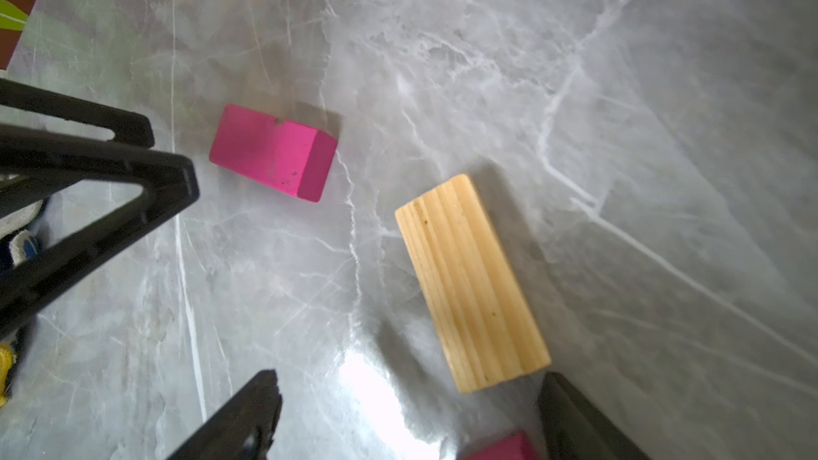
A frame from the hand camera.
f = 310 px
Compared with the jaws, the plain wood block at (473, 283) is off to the right.
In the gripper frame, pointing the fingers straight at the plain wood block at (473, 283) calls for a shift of 0.019 m right and 0.025 m up.
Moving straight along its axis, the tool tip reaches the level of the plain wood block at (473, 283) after 0.017 m.
